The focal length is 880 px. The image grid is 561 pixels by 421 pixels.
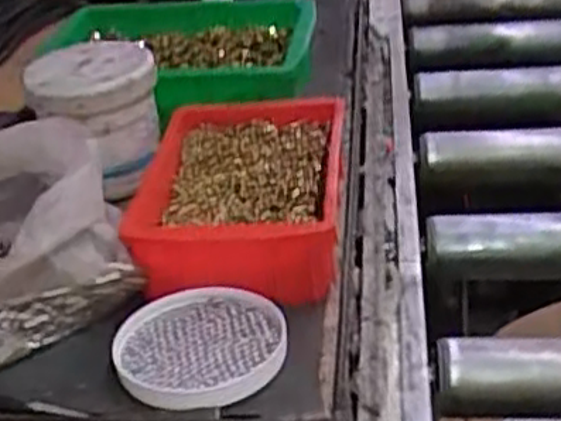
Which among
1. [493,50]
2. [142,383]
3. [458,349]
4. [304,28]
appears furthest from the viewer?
[493,50]

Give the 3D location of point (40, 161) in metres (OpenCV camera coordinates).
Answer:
(-0.160, -0.032, 0.576)

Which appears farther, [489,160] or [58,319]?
[489,160]

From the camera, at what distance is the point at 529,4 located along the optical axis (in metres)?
1.13

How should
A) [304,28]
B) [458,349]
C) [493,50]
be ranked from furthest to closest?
[493,50] → [304,28] → [458,349]

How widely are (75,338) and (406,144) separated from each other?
0.34m

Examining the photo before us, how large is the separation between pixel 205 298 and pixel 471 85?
0.43 m

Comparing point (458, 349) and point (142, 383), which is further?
point (458, 349)

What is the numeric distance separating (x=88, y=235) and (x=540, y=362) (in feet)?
0.91

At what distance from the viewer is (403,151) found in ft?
2.40

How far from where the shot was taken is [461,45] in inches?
37.54

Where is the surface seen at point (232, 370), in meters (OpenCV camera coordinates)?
(-0.027, 0.089, 0.484)

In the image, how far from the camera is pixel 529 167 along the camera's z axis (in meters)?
0.77

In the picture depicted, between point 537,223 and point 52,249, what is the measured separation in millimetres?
345

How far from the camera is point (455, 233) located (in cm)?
65.2

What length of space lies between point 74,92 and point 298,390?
0.27 m

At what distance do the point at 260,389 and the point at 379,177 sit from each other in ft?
0.86

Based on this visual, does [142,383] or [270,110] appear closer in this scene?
[142,383]

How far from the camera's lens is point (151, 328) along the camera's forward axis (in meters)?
0.53

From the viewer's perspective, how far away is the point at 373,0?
1025 mm

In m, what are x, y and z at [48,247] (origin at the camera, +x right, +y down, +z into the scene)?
(-0.134, 0.022, 0.501)

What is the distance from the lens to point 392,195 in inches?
26.94

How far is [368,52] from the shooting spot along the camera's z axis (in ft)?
2.96
